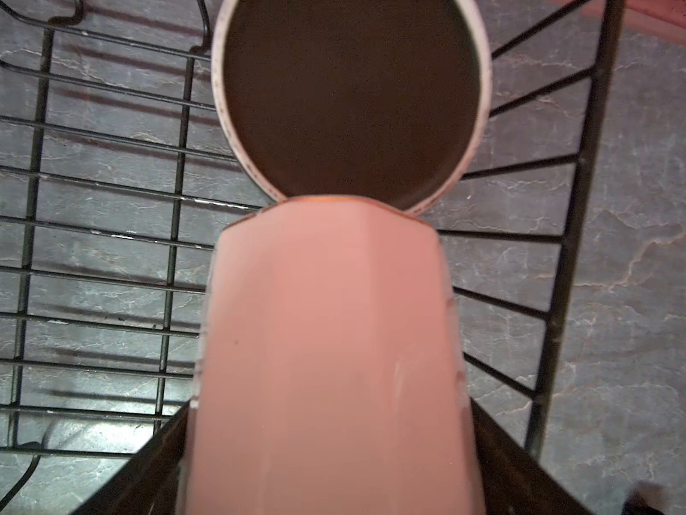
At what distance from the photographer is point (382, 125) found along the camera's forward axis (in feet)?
0.284

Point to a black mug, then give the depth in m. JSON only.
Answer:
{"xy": [349, 102], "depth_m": 0.084}

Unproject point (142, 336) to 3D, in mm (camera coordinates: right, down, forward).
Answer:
(-136, 50, 187)

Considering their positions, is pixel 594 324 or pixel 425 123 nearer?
pixel 425 123

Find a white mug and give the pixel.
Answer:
[326,356]

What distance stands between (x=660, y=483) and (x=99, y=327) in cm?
46.3

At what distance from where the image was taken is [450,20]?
0.275ft

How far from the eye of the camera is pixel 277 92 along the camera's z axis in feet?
0.256

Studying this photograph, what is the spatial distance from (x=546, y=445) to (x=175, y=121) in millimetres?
364

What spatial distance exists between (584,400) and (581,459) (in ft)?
0.158

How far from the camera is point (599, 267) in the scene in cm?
24.6

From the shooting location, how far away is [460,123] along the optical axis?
0.088m

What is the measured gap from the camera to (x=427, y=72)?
0.087 m

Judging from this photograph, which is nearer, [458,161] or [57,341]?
[458,161]

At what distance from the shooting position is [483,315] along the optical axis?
23.2cm

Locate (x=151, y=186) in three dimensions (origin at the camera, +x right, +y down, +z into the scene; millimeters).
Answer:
(-126, -43, 179)

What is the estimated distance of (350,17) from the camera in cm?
8.1

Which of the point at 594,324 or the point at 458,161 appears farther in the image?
the point at 594,324

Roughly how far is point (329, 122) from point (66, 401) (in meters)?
0.243
